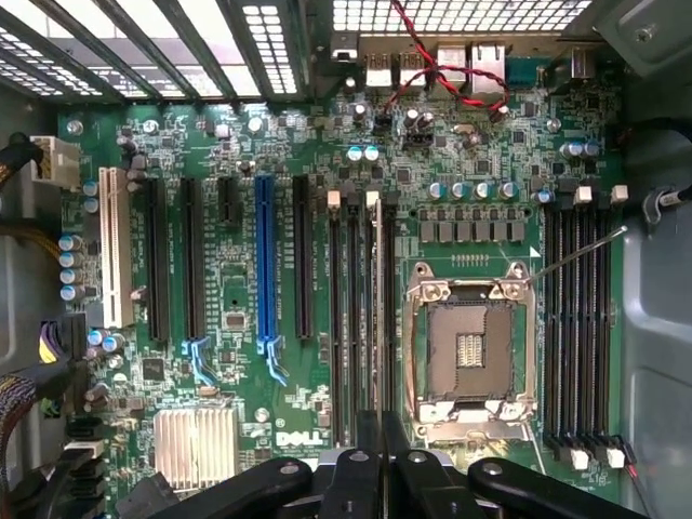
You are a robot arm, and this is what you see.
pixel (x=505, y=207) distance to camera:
24.5cm
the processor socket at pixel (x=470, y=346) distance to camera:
24.7cm
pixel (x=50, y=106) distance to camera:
23.3cm
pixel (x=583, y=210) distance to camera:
23.3cm
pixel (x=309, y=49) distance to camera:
20.3cm
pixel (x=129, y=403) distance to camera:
24.2cm
